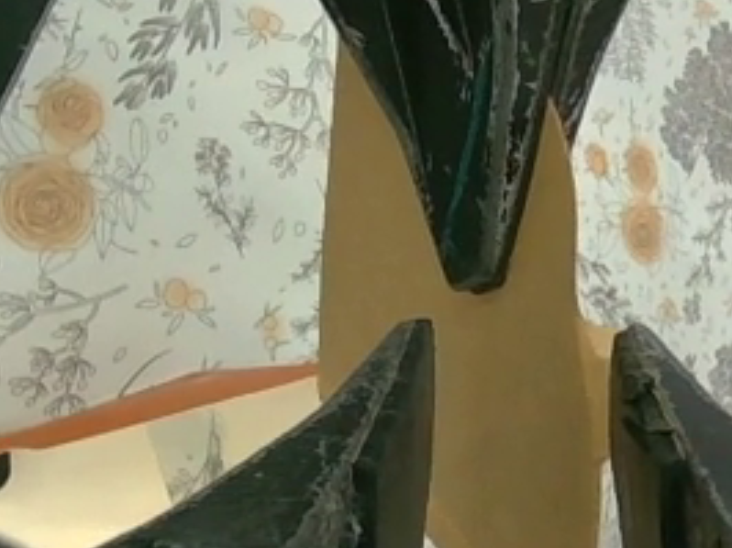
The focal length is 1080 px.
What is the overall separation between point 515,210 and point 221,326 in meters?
0.34

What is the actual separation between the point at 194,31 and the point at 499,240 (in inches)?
14.18

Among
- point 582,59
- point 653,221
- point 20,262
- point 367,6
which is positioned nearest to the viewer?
point 582,59

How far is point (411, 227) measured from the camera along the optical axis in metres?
0.21

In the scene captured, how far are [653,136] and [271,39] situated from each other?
0.887ft

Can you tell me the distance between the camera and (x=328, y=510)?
0.287 feet

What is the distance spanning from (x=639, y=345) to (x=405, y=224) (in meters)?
0.08

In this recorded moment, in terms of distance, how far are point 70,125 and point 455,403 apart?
318mm

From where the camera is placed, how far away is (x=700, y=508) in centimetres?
8.3

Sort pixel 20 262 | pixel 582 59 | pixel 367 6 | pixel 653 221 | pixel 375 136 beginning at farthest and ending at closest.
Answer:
1. pixel 653 221
2. pixel 20 262
3. pixel 375 136
4. pixel 367 6
5. pixel 582 59

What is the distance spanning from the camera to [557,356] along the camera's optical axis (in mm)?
170

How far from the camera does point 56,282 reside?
1.509 ft

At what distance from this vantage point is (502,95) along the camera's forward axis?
164mm

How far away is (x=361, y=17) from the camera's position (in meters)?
0.19

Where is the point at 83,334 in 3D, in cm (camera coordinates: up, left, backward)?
(-2.4, 11.3, -46.4)

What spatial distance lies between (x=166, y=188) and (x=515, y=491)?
1.104ft

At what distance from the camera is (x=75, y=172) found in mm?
469

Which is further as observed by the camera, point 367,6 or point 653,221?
point 653,221

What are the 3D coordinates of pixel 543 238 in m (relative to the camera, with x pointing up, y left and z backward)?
(0.006, -0.029, -0.172)

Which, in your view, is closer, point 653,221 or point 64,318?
point 64,318

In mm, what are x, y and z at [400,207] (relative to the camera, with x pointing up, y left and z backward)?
(13, -7, -210)

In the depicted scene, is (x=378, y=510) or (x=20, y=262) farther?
(x=20, y=262)

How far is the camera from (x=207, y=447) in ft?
1.59
